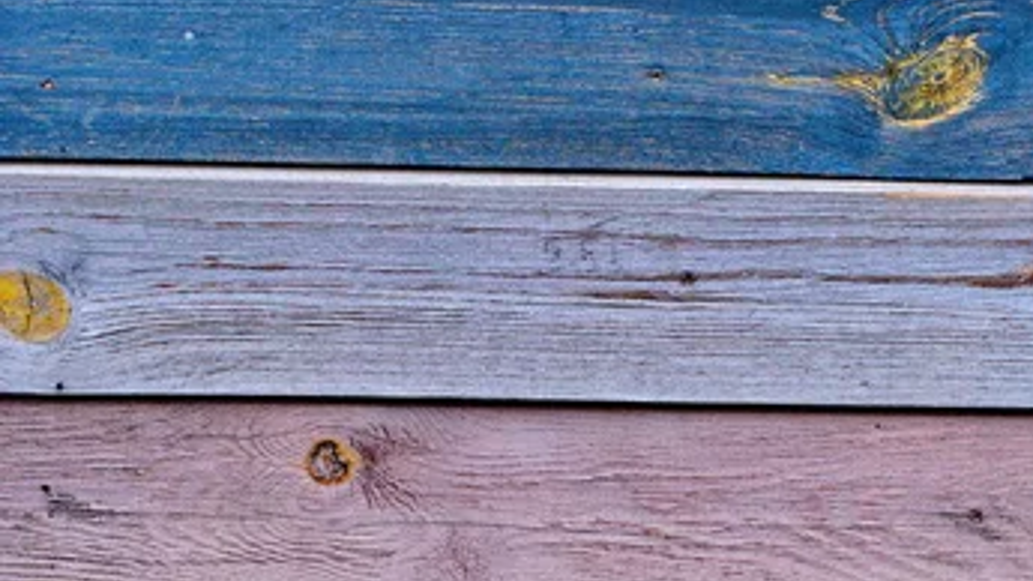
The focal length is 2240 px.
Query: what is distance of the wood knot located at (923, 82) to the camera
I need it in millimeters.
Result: Its depth is about 993mm.
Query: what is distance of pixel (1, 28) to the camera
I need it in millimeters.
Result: Its depth is about 980mm.
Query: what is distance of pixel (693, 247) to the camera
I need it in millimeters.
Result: Its depth is about 993mm.
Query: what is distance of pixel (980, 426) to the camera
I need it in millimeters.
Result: Its depth is about 1002mm.
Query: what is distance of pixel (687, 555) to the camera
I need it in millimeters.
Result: Its depth is about 999mm.
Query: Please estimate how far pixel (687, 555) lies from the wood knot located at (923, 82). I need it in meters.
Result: I'd say 0.234m.
